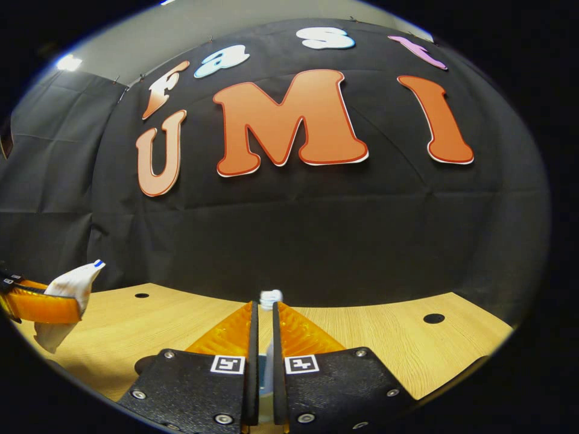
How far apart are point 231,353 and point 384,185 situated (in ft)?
1.387

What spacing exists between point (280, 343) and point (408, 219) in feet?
1.343

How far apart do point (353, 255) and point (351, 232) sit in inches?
2.35

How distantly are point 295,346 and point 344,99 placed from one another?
512 mm

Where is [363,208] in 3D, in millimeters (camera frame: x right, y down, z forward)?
(164, -21, 405)

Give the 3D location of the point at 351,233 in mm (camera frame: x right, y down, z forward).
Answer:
(142, 41, 420)

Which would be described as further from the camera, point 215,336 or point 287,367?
point 215,336

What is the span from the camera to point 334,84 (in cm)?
37.1

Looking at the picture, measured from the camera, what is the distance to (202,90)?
18.91 inches

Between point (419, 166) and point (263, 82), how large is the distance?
47.2 centimetres

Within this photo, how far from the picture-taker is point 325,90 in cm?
37.8

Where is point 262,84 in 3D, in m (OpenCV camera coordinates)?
(-0.057, -0.426, 0.420)

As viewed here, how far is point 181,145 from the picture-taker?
52.4 cm

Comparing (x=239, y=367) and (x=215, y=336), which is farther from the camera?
(x=215, y=336)

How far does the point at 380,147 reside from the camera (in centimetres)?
37.3

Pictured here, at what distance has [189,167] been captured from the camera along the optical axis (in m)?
0.523

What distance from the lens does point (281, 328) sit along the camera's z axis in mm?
99

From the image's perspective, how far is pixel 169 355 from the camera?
51mm

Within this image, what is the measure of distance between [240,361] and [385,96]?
562 mm

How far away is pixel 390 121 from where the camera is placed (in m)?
0.354
